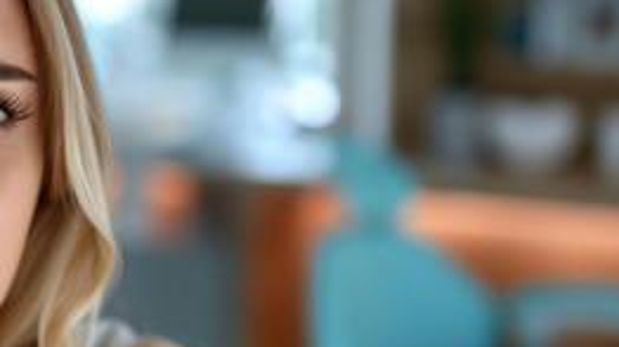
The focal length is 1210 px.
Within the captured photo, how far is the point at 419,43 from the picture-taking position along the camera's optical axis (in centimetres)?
353

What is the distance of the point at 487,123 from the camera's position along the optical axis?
10.6 ft

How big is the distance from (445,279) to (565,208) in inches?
37.9

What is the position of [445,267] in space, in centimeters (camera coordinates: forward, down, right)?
(231, 18, 26)

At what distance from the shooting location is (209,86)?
3.64m

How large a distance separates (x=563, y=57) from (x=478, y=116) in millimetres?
281

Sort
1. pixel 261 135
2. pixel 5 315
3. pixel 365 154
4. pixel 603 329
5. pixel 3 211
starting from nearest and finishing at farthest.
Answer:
1. pixel 3 211
2. pixel 5 315
3. pixel 365 154
4. pixel 603 329
5. pixel 261 135

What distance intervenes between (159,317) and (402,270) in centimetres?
126

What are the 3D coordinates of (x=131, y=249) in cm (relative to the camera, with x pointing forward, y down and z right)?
(333, 21, -50)

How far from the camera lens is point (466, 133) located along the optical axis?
3.32 m

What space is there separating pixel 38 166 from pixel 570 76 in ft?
8.87

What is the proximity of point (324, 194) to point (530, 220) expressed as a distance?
1.82 feet

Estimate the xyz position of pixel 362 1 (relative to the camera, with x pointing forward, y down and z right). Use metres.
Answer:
(2.95, -0.42, 0.13)

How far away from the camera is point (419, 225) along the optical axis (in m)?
3.34

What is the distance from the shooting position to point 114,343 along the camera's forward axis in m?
1.07

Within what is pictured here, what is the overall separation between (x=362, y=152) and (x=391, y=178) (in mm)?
91

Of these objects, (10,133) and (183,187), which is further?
(183,187)

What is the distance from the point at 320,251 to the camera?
7.18ft

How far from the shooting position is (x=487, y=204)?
3256 millimetres

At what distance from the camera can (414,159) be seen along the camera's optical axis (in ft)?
10.7

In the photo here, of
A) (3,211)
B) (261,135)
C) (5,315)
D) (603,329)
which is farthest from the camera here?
(261,135)

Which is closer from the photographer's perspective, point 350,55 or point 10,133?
point 10,133
